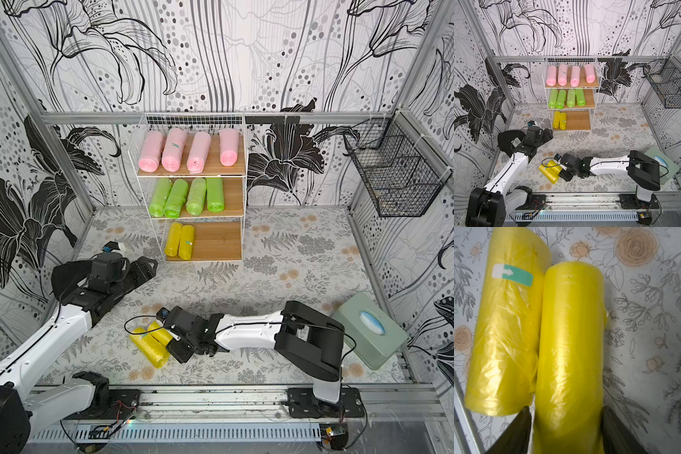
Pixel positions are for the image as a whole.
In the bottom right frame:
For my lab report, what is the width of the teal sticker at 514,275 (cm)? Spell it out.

one centimetre

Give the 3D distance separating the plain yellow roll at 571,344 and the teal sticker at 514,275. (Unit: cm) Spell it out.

six centimetres

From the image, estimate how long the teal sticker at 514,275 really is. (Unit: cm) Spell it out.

three centimetres

